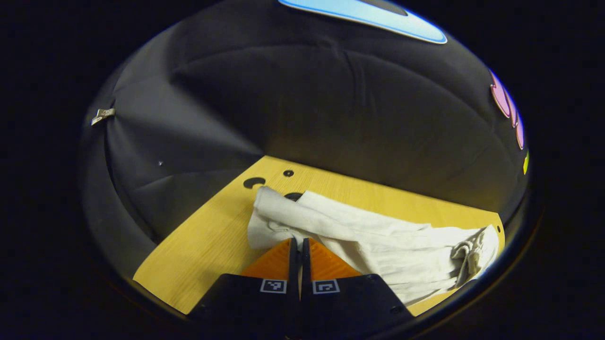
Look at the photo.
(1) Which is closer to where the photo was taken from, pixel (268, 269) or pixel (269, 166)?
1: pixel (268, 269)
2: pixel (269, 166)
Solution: 1: pixel (268, 269)
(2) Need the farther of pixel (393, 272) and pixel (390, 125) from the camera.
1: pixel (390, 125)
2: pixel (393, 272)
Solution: 1: pixel (390, 125)
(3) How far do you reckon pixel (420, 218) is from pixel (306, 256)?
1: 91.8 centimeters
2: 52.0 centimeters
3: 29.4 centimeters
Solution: 3: 29.4 centimeters
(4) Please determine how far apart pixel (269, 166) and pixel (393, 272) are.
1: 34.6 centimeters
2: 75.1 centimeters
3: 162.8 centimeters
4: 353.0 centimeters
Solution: 1: 34.6 centimeters
